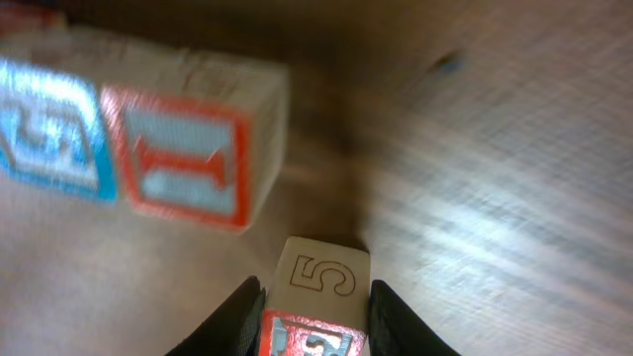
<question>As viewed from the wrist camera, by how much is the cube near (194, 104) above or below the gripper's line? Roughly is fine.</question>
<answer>Up 2 in</answer>
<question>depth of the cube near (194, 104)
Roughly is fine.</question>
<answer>2 in</answer>
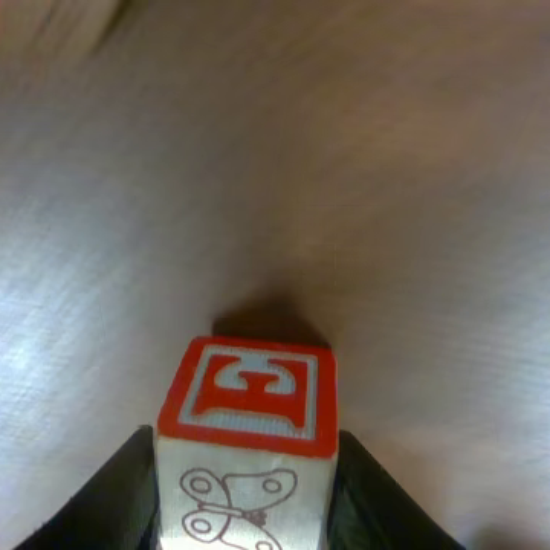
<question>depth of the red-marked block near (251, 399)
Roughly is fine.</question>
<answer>4 in</answer>
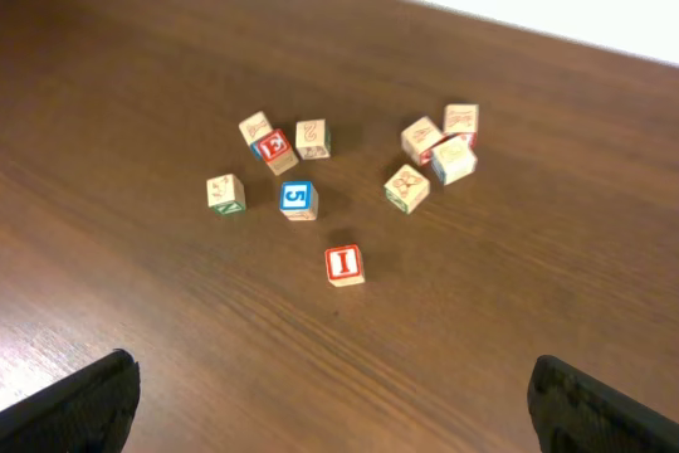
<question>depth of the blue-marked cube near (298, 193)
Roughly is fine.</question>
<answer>16 in</answer>
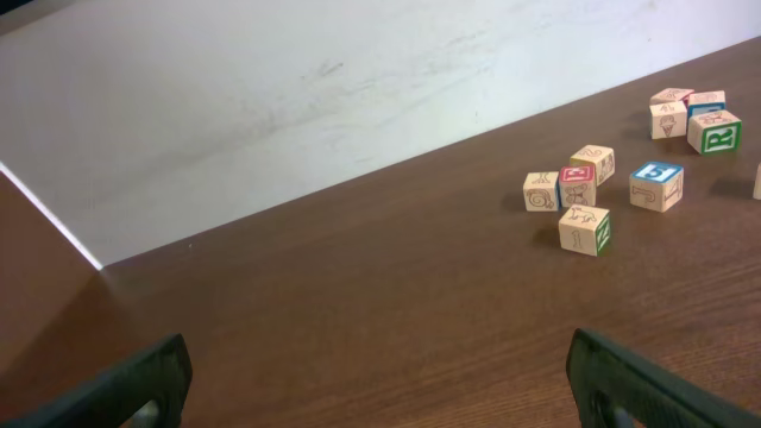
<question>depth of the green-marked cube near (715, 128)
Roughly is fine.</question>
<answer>14 in</answer>
